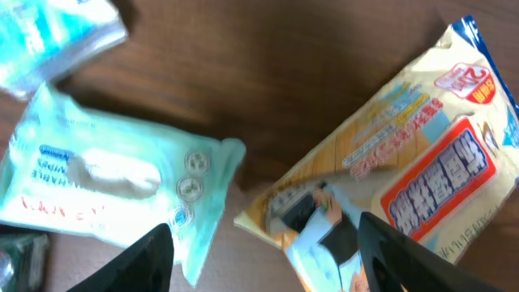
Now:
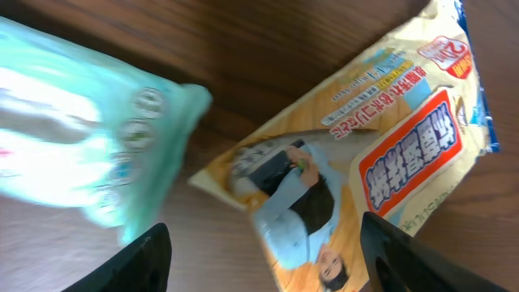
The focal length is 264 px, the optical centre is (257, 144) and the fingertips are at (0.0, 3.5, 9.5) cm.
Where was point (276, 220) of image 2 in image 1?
[306, 253]
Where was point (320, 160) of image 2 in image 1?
[342, 198]
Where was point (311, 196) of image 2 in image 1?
[337, 231]
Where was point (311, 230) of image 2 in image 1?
[341, 262]
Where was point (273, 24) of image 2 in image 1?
[295, 75]
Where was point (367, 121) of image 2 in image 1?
[385, 158]
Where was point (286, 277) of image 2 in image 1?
out of view
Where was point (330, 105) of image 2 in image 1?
[350, 145]
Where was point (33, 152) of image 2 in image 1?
[119, 207]
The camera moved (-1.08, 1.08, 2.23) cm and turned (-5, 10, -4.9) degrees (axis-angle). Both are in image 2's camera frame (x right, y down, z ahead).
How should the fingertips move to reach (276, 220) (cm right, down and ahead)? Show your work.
Match in image 1: (306, 253)
Lens distortion: small
Without the rotation = (306, 253) rotated by (5, -10, 4.9) degrees = (251, 227)
Disparity in x = 251 - 276 = -25 px
Pixels from centre = 251 - 257 = -6 px
Depth = (focal length × move right - pixels from centre × move ahead) / disparity = (264 × (-1.08) - (-6) × 2.23) / (-25) = (-285.12 - (-13.38)) / (-25) = -271.74 / (-25) = 10.9 cm
Right of the camera = (x - centre x) × depth / focal length = (276 - 257) × 10.9 / 264 = 0.8 cm
Down from the camera = (y - centre y) × depth / focal length = (220 - 144) × 10.9 / 264 = 3.1 cm
From the fingertips = (right, down, depth) - fingertips = (0.8, 3.1, 10.9) - (0.0, 3.5, 9.5) = (0.8, -0.4, 1.4) cm
Between the fingers? maybe
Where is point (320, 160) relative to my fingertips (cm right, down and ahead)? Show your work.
Match in image 1: (342, 198)
Lens distortion: small
Without the rotation = (342, 198) rotated by (5, -10, 4.9) degrees = (289, 178)
Disparity in x = 289 - 320 = -31 px
Pixels from centre = 289 - 257 = 32 px
Depth = (focal length × move right - pixels from centre × move ahead) / disparity = (264 × (-1.08) - 32 × 2.23) / (-31) = (-285.12 - 71.36) / (-31) = -356.48 / (-31) = 11.5 cm
Right of the camera = (x - centre x) × depth / focal length = (320 - 257) × 11.5 / 264 = 2.7 cm
Down from the camera = (y - centre y) × depth / focal length = (160 - 144) × 11.5 / 264 = 0.7 cm
From the fingertips = (right, down, depth) - fingertips = (2.7, 0.7, 11.5) - (0.0, 3.5, 9.5) = (2.7, -2.8, 2.0) cm
Between the fingers? no
